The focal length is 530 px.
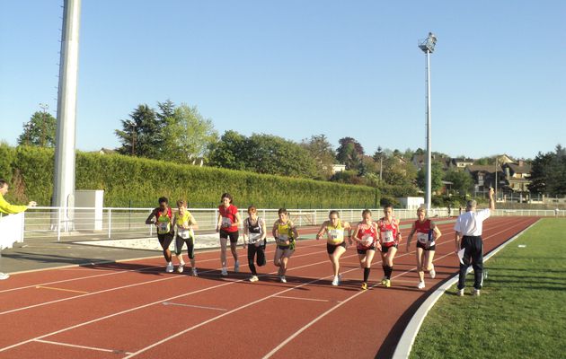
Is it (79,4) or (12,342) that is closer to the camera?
(12,342)

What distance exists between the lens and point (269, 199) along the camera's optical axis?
45.2 metres

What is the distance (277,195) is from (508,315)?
3911cm

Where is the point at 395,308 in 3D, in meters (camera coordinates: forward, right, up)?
(8.55, 1.83, -2.10)

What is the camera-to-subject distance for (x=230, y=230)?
11.7m

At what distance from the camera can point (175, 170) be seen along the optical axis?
35844 millimetres

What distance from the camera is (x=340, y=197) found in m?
56.7

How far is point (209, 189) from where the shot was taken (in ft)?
127

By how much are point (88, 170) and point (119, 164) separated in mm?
2201

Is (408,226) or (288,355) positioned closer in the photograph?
(288,355)

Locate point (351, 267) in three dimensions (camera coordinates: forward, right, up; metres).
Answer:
(13.75, 1.80, -2.31)

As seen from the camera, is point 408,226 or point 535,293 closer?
point 535,293

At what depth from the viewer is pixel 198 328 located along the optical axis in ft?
22.6

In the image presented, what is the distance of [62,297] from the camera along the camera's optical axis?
878cm

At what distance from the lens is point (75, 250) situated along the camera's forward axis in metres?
15.7

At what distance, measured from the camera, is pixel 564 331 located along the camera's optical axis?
21.8 feet

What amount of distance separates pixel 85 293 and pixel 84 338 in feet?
10.2

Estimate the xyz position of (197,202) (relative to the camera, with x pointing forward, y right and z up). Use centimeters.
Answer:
(3700, -604, -161)

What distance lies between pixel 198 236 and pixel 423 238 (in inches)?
511

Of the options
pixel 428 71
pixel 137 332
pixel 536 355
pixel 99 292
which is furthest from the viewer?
pixel 428 71

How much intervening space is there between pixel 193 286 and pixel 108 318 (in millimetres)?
2939

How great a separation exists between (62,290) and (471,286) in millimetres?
7640

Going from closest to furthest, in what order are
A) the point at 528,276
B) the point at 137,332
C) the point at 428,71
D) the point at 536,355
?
the point at 536,355, the point at 137,332, the point at 528,276, the point at 428,71
